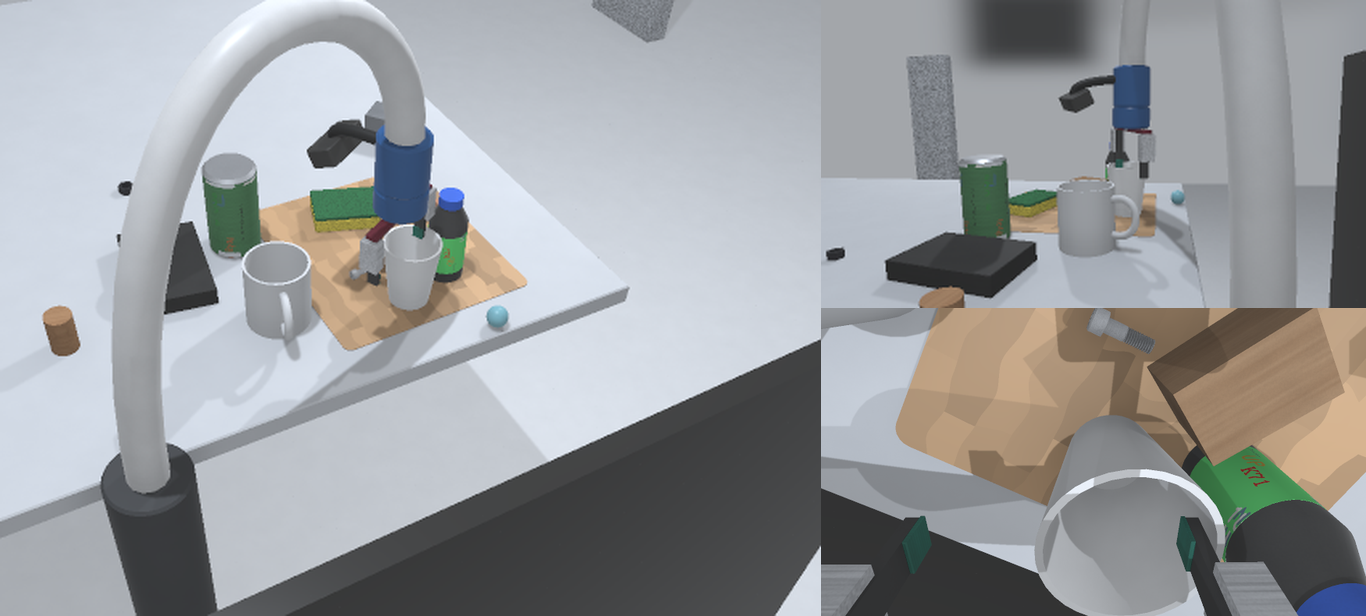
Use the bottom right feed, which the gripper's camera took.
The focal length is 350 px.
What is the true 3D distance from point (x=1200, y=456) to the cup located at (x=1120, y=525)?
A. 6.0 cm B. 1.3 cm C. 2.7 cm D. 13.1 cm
A
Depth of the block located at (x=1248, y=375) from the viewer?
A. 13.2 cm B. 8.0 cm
A
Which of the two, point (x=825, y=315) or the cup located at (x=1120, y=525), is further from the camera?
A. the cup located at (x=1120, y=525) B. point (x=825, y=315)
A
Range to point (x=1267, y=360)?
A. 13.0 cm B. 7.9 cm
A
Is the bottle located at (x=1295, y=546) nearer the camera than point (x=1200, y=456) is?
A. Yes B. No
A
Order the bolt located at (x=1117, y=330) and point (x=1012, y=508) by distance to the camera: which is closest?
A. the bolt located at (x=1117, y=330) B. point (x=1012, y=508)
A
